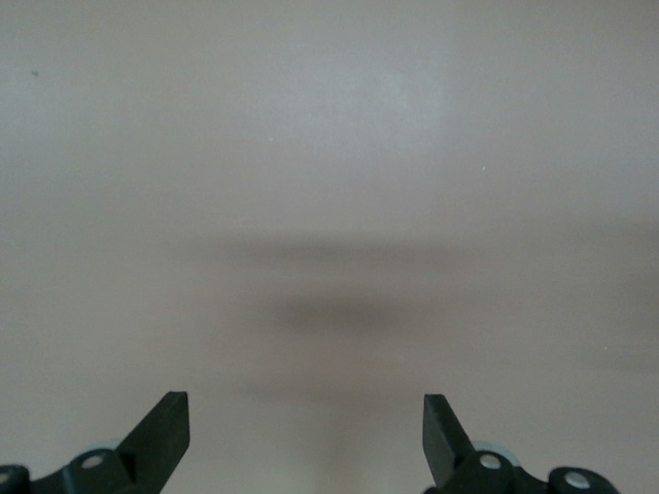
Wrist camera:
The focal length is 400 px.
From this vantage point, how far off is pixel (581, 232)? -> 51.1 centimetres
Tell me the distance from the viewpoint to pixel (231, 376). -> 57.2 centimetres
Distance of pixel (293, 417) from camera < 30 centimetres? -> No
What is the distance between pixel (146, 267) and pixel (343, 273), measured point to point? -> 26.9 centimetres
